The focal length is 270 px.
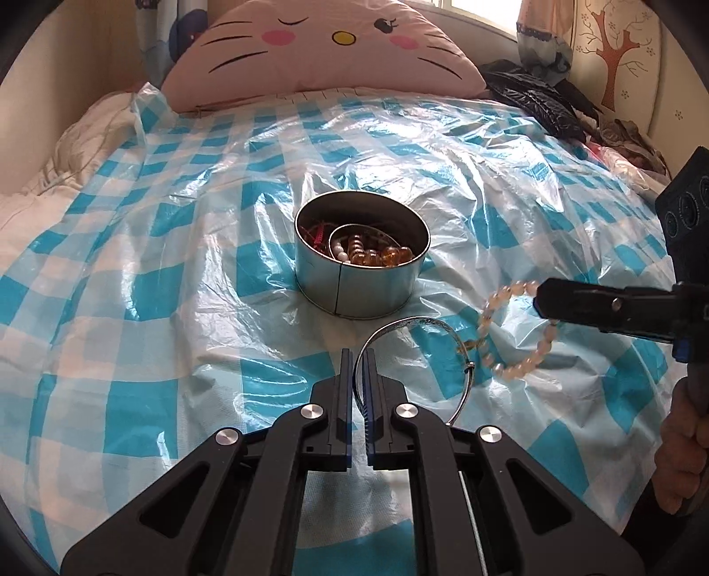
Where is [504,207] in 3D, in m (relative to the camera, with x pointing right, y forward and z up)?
(0.173, 0.266, 0.093)

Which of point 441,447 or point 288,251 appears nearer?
point 441,447

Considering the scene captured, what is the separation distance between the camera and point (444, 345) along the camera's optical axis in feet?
0.569

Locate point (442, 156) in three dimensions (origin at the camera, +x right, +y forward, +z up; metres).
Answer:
(0.134, 0.361, 0.198)

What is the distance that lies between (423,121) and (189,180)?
0.519m

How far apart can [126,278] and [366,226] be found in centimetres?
22.7

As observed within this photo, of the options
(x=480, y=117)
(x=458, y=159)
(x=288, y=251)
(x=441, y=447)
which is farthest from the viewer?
(x=480, y=117)

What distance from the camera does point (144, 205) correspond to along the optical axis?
26.1cm

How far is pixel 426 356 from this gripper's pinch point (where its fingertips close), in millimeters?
62

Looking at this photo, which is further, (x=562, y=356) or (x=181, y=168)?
(x=181, y=168)

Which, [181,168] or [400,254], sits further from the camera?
[181,168]

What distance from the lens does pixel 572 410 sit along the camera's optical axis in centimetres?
11.8

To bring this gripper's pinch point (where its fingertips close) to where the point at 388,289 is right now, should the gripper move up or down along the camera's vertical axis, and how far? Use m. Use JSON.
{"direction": "up", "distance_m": 0.035}

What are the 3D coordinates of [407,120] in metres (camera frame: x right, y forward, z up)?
(0.127, 0.531, 0.385)

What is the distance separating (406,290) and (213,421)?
0.151m

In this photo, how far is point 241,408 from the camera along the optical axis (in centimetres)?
12.2

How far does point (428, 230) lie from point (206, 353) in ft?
0.568

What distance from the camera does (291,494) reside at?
1.92 inches

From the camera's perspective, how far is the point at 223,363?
0.477ft

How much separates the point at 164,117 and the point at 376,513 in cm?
80.7

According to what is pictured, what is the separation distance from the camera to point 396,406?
0.081 m

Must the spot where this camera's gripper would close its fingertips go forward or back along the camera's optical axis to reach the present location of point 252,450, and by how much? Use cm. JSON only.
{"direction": "back", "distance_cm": 6.3}

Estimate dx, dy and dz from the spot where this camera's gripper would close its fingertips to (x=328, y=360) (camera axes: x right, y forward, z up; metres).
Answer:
(-0.014, 0.033, -0.010)

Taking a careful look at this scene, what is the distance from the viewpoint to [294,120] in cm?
54.0

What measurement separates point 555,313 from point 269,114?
73.6 centimetres

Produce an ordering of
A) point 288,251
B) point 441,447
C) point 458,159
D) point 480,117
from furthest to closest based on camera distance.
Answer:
point 480,117 → point 458,159 → point 288,251 → point 441,447

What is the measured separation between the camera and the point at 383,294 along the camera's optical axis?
181mm
